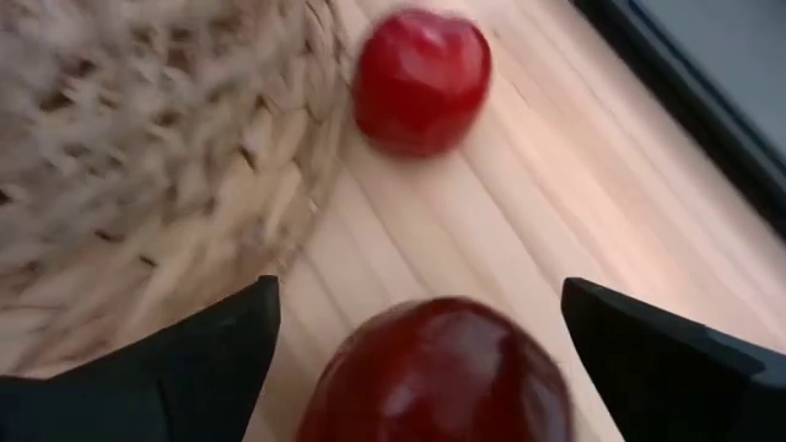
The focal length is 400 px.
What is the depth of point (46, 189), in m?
0.103
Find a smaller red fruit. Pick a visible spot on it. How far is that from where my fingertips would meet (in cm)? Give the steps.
Where the fingertips would meet: at (428, 291), depth ≈ 10.9 cm
Smaller red fruit: at (421, 80), depth ≈ 15.8 cm
Forward = object depth - fingertip depth = 15.8 - 10.9 = 4.9 cm
Right of the fingertips ≈ 0.2 cm
Down from the fingertips ≈ -7.6 cm
Straight-line distance = √(forward² + right² + down²) = √(4.9² + 0.2² + (-7.6)²) = 9.0 cm
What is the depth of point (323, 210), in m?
0.181
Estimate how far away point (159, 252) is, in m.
0.152
